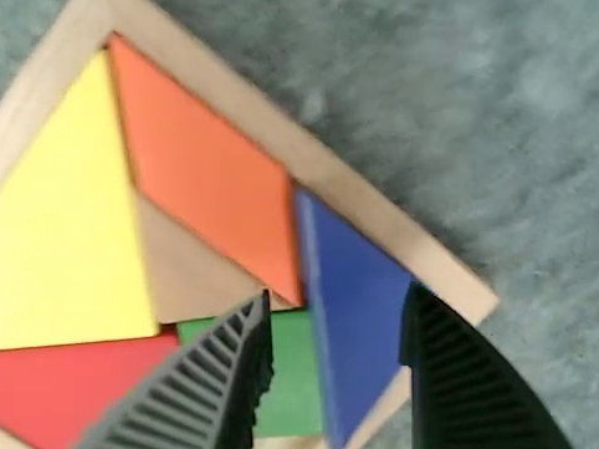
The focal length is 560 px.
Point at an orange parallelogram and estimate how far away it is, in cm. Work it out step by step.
Position in the image: (201, 167)
Opposite edges: (173, 215), (238, 131)
Size in pixels = sqrt((238 - 173)^2 + (215 - 131)^2) = 106 px
Physical size: about 2.6 cm
Distance from the camera = focal length * physical size / size in pixels = 560 * 2.6 / 106 = 13.7 cm
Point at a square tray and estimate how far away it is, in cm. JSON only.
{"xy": [27, 106], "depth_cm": 13.2}
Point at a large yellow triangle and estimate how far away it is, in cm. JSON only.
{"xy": [60, 238], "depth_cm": 14.1}
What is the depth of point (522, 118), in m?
0.146
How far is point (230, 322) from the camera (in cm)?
11.4
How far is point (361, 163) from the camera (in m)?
0.148
